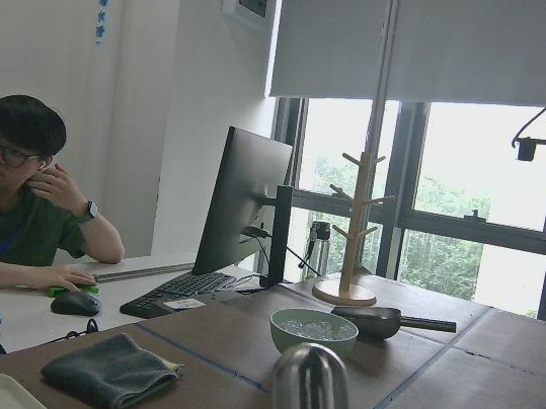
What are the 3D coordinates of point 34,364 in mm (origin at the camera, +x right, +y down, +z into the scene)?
(-295, 199, 586)

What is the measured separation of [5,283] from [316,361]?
114.8 centimetres

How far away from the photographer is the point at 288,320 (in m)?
0.745

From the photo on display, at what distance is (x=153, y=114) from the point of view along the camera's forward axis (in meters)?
2.338

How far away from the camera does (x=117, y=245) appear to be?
1417mm

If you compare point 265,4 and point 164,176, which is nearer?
point 164,176

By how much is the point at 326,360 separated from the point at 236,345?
1.977 feet

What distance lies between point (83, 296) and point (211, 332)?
0.432m

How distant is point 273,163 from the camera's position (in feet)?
4.076

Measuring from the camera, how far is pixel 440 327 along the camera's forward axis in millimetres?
806

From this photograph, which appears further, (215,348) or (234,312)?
(234,312)

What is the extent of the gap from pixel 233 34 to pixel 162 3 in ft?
1.499

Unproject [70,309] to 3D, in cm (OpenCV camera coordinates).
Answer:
(-44.3, 22.9, 103.4)

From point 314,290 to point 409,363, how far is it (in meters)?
0.372

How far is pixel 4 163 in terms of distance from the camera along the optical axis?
108.0 cm

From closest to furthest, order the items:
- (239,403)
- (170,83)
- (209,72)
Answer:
(239,403), (170,83), (209,72)

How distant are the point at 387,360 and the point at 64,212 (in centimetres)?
95.5

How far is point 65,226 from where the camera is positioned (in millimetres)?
1312

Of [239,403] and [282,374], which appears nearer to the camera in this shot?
[282,374]

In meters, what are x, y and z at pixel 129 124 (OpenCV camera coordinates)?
(-0.734, -0.412, 2.421)

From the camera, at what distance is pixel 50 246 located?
1.281m

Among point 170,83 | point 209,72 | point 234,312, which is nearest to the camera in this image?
point 234,312

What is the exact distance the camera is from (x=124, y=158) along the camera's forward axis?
2.449m
